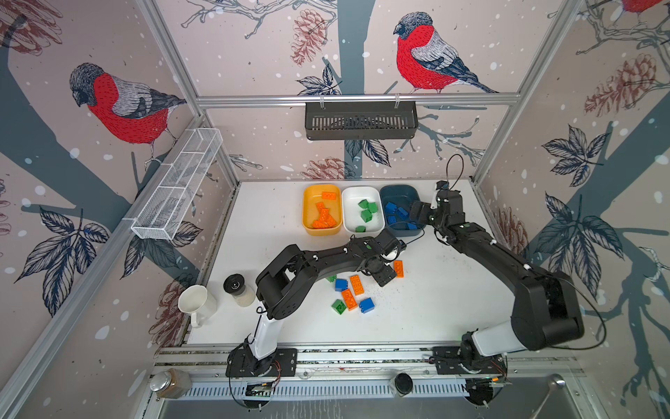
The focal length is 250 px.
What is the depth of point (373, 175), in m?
1.257
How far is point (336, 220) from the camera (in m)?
1.080
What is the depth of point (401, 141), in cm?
112.7
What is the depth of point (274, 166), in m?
1.225
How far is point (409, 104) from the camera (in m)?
0.931
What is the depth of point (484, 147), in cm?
113.7
